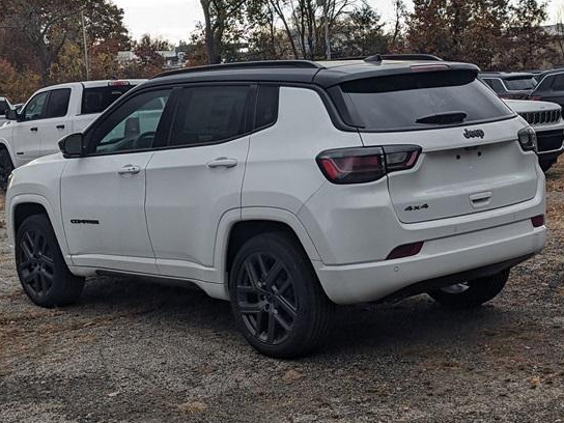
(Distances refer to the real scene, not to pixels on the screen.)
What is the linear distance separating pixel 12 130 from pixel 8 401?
13153mm

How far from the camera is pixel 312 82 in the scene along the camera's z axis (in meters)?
5.56

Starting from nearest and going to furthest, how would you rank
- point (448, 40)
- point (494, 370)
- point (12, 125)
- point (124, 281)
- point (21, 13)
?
point (494, 370) < point (124, 281) < point (12, 125) < point (448, 40) < point (21, 13)

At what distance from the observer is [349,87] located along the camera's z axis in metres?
5.52

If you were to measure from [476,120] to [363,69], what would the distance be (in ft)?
2.40

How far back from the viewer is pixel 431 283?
210 inches

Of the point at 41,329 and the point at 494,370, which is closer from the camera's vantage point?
the point at 494,370

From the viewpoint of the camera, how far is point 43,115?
666 inches

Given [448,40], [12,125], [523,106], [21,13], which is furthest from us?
[21,13]

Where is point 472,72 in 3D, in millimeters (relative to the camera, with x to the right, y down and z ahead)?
(1188, -871, 5998)

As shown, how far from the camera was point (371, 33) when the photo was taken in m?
49.3

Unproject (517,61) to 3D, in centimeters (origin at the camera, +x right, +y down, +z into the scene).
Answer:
(1154, -733, 4699)

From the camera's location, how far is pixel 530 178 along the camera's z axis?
19.2 feet

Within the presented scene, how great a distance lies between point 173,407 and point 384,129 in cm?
187

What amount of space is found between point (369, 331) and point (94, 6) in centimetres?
6439

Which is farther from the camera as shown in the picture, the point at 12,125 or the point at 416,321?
the point at 12,125

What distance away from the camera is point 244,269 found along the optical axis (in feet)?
18.8

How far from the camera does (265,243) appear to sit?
557cm

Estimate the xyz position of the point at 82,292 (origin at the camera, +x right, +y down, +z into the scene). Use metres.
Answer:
(-1.65, 0.67, 7.97)

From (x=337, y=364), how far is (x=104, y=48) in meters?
70.5

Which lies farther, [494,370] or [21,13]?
[21,13]

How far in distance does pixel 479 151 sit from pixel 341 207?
3.24ft

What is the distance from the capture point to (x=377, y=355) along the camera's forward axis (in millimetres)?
5633
